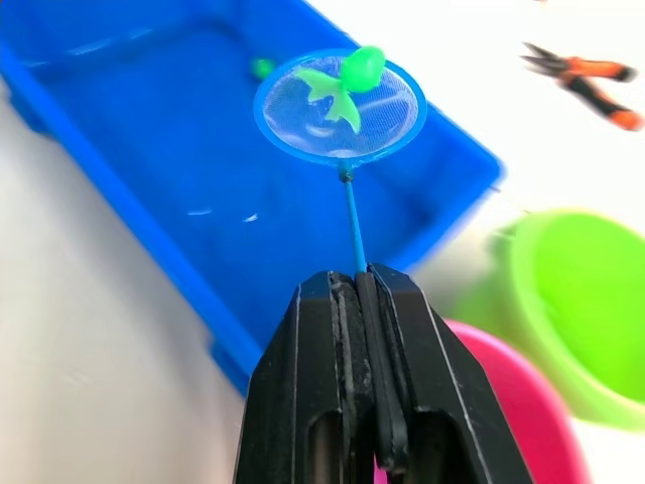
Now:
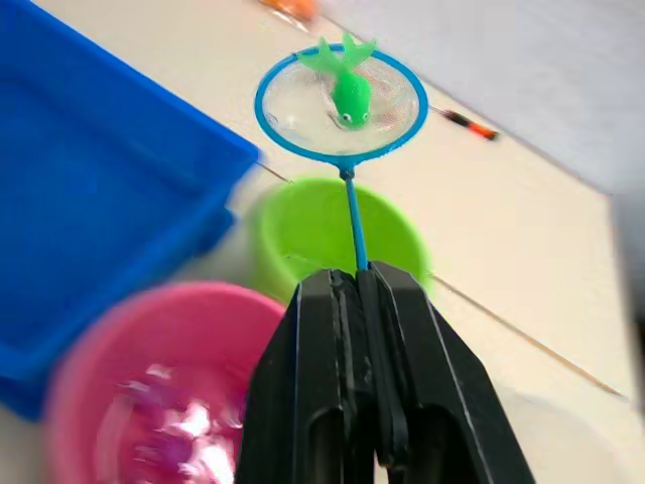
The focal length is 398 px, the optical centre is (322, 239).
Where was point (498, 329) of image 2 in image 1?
out of view
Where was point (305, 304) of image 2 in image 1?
on the gripper
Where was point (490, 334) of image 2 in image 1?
out of view
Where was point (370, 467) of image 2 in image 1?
on the gripper
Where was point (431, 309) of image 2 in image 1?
on the gripper
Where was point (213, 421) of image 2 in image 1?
hidden
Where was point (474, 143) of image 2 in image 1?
out of view
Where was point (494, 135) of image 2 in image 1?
out of view
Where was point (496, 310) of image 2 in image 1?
out of view
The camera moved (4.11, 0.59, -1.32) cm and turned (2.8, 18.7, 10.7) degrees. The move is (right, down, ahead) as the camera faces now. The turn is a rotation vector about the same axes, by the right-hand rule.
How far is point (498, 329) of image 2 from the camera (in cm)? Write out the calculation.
Match in image 1: out of view, so can't triangulate
Estimated depth ≈ 37.8 cm
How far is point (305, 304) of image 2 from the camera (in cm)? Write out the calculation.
Match in image 1: it moves with the camera, so can't triangulate
Estimated depth ≈ 7.0 cm
